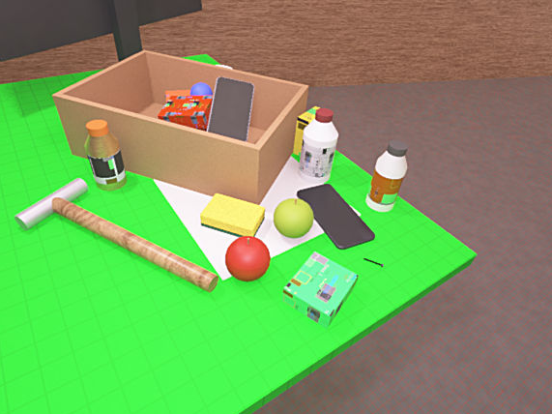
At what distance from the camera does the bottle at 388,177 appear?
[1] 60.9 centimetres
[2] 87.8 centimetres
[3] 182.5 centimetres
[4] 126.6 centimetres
[1] 60.9 centimetres

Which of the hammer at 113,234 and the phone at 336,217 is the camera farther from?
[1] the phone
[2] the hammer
[1] the phone

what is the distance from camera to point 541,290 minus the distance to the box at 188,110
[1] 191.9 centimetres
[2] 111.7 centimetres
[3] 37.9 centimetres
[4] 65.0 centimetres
[2] 111.7 centimetres

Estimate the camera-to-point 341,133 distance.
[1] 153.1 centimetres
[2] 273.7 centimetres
[2] 273.7 centimetres

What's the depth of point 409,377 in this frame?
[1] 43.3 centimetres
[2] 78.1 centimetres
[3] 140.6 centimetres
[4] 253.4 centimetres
[3] 140.6 centimetres

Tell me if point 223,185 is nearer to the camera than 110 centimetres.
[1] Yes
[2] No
[1] Yes

